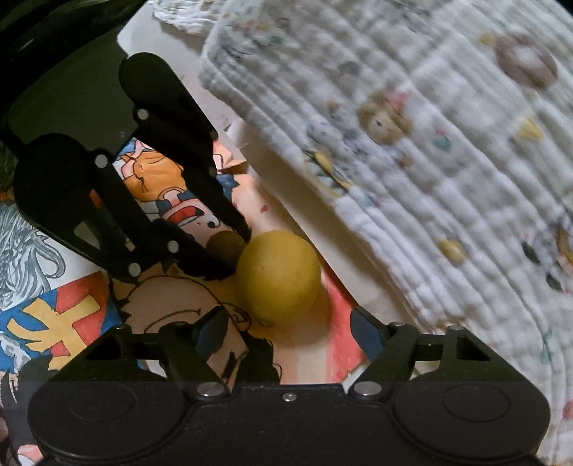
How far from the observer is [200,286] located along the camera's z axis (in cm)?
17.4

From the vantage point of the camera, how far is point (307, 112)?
14.4cm

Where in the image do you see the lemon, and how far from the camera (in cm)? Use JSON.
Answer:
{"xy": [277, 276], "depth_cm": 15.1}

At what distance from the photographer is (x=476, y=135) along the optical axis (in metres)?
0.098

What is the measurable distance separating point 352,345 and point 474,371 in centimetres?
14.3

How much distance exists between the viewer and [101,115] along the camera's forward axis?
0.333 ft

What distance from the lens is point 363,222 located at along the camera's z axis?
0.492 ft

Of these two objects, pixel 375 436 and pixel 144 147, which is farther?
pixel 144 147

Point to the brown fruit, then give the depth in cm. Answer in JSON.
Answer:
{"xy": [224, 246], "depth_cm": 18.1}

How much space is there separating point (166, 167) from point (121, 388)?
0.222m

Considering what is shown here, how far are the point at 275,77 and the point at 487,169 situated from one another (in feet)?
0.421

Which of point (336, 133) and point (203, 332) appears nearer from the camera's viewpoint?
point (203, 332)

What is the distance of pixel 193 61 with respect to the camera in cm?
28.6

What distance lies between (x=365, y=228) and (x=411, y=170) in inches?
1.67

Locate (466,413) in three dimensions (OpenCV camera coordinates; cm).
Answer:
(3.7, 3.4, 3.8)

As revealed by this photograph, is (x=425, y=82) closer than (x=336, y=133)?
Yes

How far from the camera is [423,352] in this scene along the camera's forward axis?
8.1 cm

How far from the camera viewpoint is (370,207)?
0.146 m

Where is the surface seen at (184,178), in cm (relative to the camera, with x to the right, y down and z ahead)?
(-6.8, -4.4, 15.9)
